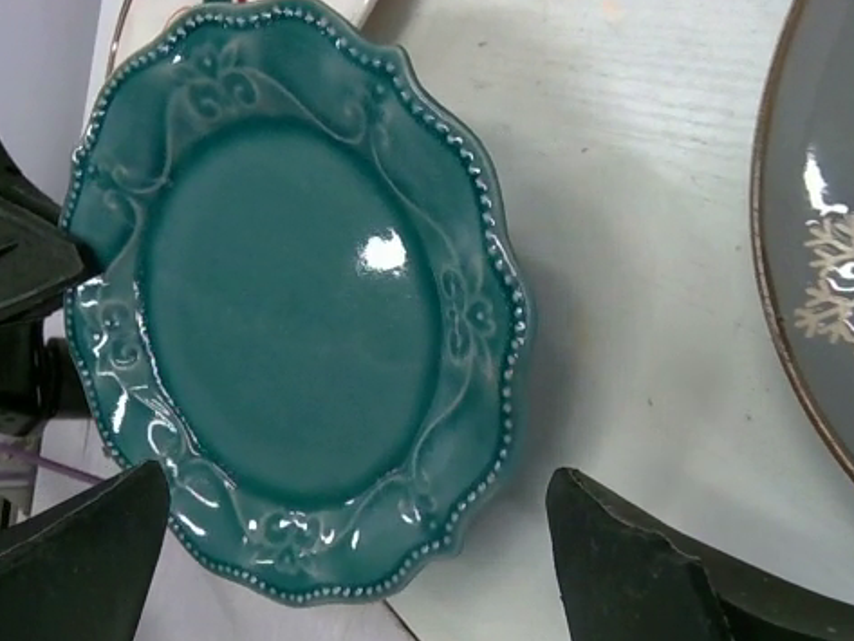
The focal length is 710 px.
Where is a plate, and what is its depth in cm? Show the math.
Location: (300, 333)
Endpoints: (214, 4), (373, 595)
Span in the image = sqrt((373 - 214)^2 + (595 - 4)^2) = 612 px
Actual span ≈ 19.4 cm
Depth = focal length * actual span / span in the image = 710 * 19.4 / 612 = 22.5 cm
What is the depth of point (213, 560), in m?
0.279
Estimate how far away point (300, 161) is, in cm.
23.1
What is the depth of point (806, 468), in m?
0.178
